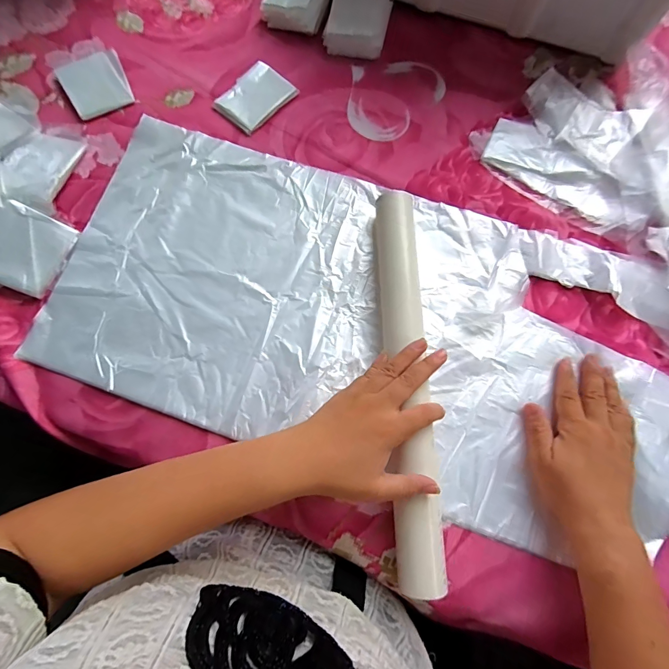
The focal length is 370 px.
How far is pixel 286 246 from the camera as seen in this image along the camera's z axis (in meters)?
0.400

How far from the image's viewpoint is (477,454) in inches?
13.59

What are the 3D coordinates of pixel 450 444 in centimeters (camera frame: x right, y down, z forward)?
(11.0, 10.4, 34.7)

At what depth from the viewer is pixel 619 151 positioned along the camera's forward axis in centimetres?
40.4

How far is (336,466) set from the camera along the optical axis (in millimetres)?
277

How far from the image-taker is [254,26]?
467mm

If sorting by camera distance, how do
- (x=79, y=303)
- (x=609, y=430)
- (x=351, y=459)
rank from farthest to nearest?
1. (x=79, y=303)
2. (x=609, y=430)
3. (x=351, y=459)

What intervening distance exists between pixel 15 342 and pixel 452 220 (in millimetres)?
479

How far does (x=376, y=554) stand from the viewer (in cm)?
32.9

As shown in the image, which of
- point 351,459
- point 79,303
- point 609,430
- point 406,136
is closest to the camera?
point 351,459

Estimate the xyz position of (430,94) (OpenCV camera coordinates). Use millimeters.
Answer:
(117, -291, 446)

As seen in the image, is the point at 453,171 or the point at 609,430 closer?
the point at 609,430

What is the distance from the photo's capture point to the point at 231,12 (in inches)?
18.70

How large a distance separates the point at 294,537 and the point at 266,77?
51.9 cm

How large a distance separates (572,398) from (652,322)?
0.415ft

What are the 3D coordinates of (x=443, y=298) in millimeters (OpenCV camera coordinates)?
(114, -37, 383)

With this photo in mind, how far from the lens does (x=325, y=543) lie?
1.085 ft

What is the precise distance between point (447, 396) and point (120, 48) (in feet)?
1.873

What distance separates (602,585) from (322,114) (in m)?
0.525

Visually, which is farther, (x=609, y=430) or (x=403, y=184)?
(x=403, y=184)

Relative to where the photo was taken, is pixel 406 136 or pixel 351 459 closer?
pixel 351 459

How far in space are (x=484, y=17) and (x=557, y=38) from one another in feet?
0.304

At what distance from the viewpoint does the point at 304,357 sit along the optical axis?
0.369 metres
